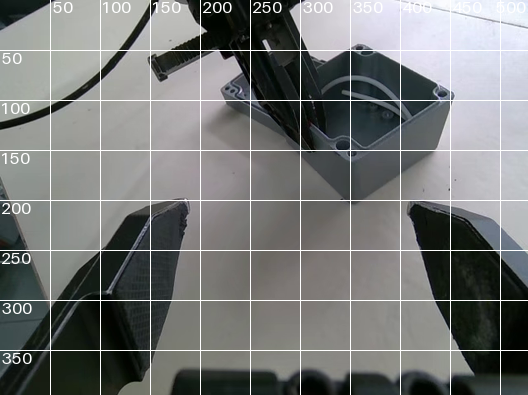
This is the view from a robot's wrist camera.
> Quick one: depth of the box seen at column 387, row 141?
168 millimetres
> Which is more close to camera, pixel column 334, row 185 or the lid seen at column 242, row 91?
pixel column 334, row 185
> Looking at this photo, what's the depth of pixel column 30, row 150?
305 millimetres
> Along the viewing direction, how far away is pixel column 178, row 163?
251 millimetres
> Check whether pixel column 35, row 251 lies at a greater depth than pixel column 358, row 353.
yes
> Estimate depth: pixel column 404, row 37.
276 millimetres
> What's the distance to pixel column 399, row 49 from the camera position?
269 millimetres
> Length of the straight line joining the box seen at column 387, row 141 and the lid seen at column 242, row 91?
136 millimetres
